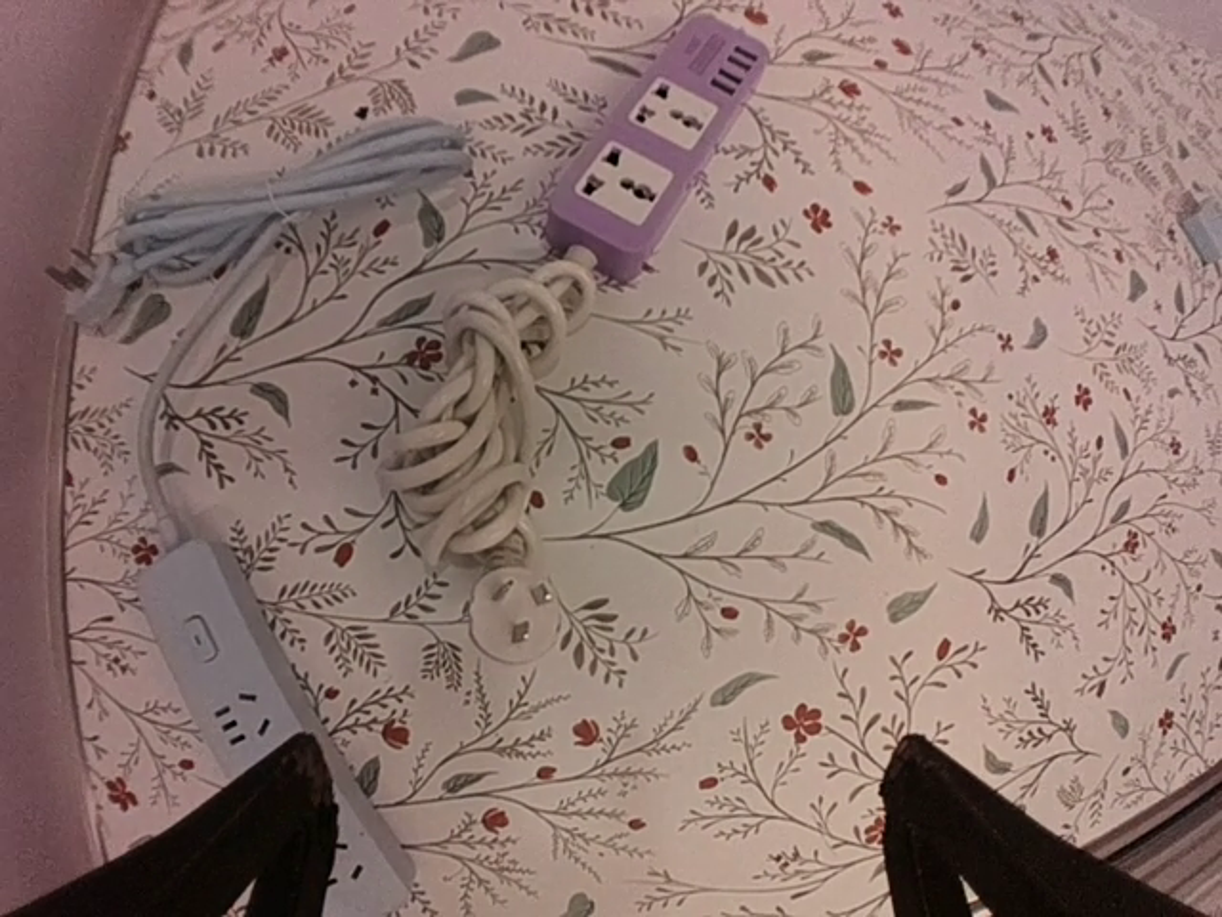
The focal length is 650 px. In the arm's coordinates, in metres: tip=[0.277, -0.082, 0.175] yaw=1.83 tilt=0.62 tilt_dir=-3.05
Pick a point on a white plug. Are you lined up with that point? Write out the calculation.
White plug: at (512, 616)
Where the gripper would land, going straight down: (558, 647)
Error right in the image ≈ -0.019 m
Error up in the image ≈ 0.013 m
Image right, in the arm's axes = (cos(yaw), sin(yaw)) = (cos(1.83), sin(1.83)) = (-0.256, 0.967)
Image up, in the arm's axes = (-sin(yaw), cos(yaw)) = (-0.967, -0.256)
Move = error right × image right + error up × image up = -0.019 × (-0.256, 0.967) + 0.013 × (-0.967, -0.256) = (-0.008, -0.022) m
Target = tip + move = (0.277, -0.082) + (-0.008, -0.022) = (0.269, -0.104) m
Distance to move = √((-0.008)² + (-0.022)²) = 0.023 m
Lined up (within 0.02 m)? 0.023 ≥ 0.02, so no
